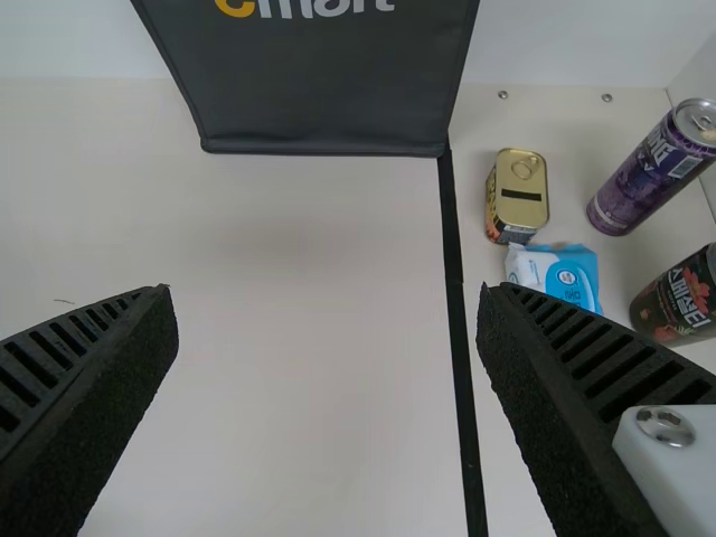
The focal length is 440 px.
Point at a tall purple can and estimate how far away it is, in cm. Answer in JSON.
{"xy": [677, 151], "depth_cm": 38.2}
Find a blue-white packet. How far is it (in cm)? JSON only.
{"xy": [563, 273], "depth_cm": 42.3}
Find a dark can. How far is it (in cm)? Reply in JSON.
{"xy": [672, 312], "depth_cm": 39.7}
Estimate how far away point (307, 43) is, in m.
0.413
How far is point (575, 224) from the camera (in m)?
0.511
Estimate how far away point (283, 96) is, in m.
0.473
